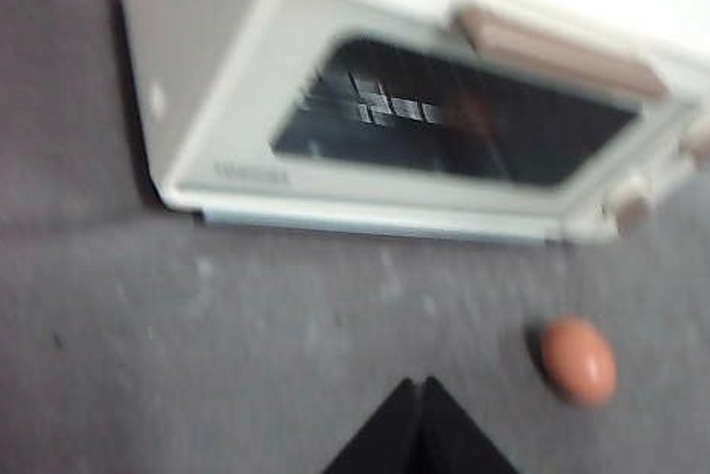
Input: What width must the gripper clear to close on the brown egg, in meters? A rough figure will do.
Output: 0.05 metres.
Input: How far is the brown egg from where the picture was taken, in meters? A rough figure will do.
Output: 0.46 metres.
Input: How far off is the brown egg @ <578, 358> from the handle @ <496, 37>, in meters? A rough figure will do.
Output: 0.25 metres.
